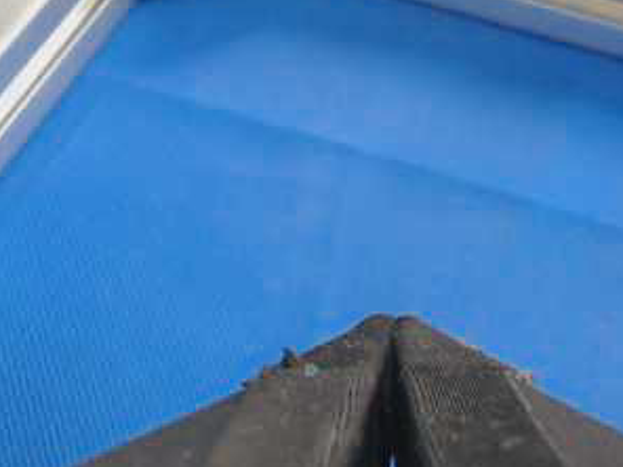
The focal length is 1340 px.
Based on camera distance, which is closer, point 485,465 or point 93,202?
point 485,465

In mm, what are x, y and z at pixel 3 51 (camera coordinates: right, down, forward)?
(-68, -40, 302)

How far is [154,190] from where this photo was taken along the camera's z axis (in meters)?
0.31

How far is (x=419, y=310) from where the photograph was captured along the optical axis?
284 millimetres

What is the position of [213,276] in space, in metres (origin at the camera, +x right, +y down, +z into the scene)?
(-0.021, 0.009, 0.289)

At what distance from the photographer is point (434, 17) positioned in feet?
1.15

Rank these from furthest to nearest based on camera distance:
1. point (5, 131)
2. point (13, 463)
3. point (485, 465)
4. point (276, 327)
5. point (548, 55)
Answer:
1. point (548, 55)
2. point (5, 131)
3. point (276, 327)
4. point (13, 463)
5. point (485, 465)

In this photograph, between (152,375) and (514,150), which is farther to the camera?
(514,150)

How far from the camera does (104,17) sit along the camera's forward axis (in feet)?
1.11

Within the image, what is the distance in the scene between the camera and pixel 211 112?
323 millimetres

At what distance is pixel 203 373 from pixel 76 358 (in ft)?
0.09

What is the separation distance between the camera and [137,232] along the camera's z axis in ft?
0.97

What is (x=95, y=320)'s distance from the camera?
28.0 cm

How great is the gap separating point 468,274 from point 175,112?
0.08 m

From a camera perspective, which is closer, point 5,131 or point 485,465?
point 485,465

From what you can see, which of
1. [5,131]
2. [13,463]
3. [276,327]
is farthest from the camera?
[5,131]

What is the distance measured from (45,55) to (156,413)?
0.10m

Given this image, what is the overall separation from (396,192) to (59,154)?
0.256 ft

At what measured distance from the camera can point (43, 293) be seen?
0.935ft

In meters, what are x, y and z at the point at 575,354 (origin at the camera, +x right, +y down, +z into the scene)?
(0.055, 0.025, 0.277)

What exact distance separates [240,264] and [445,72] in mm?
80

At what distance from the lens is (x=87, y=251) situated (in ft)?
0.96

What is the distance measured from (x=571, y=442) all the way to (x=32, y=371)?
0.618 feet
